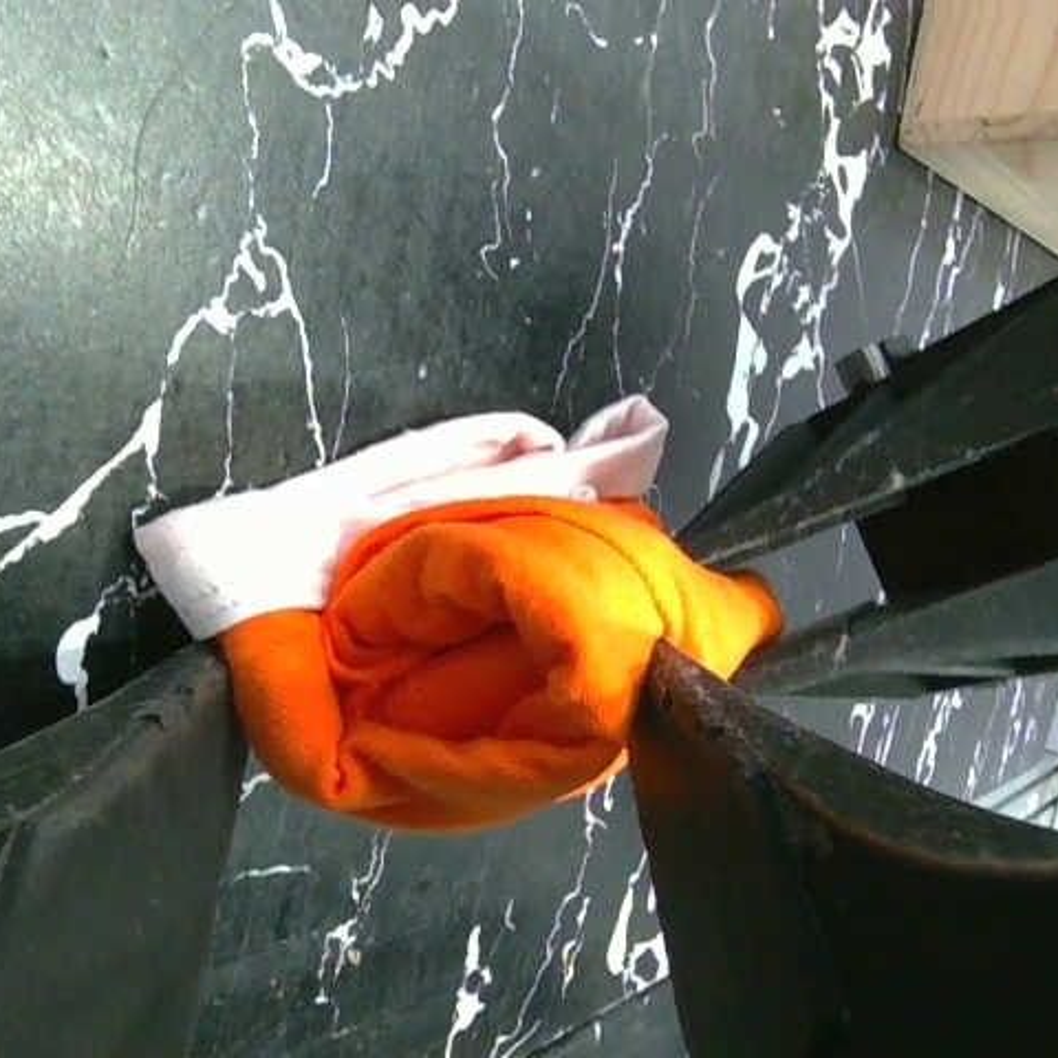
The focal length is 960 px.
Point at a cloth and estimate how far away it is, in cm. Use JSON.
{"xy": [239, 552], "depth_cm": 13.6}
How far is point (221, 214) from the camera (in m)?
0.13
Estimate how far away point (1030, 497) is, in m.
0.17
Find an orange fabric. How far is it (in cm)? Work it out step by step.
Location: (433, 699)
Endpoints: (290, 791), (664, 533)
Size in pixels = sqrt((664 - 290)^2 + (791 - 533)^2) = 454 px
Real size ≈ 6.7 cm
Distance from the camera = focal length * real size / size in pixels = 960 * 6.7 / 454 = 14.2 cm
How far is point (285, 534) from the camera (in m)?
0.14
